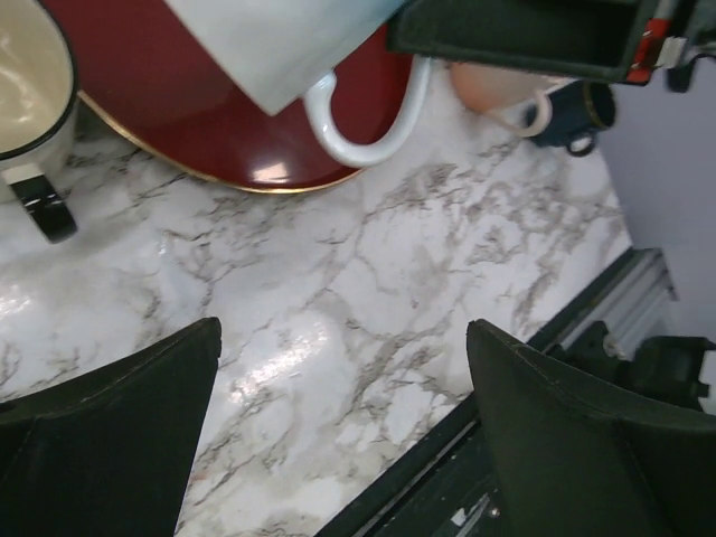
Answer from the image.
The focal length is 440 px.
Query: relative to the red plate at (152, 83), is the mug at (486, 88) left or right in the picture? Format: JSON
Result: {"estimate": "right"}
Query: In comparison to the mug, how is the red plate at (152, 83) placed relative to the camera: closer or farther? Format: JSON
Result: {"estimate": "closer"}
